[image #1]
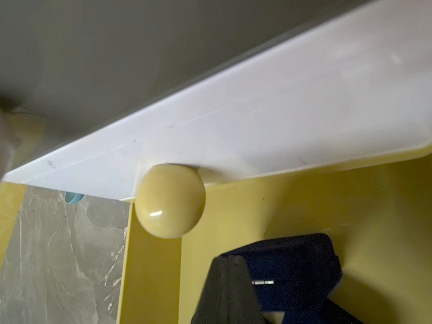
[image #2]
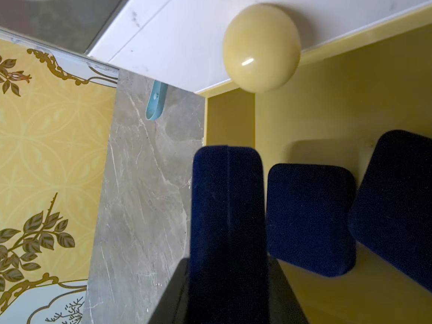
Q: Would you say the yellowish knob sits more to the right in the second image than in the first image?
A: yes
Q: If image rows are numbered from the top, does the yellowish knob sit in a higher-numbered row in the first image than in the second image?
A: yes
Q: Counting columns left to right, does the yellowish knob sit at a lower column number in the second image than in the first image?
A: no
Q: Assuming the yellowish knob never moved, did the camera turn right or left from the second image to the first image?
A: right
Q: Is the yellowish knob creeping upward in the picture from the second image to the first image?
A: no
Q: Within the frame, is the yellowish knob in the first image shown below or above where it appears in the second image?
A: below
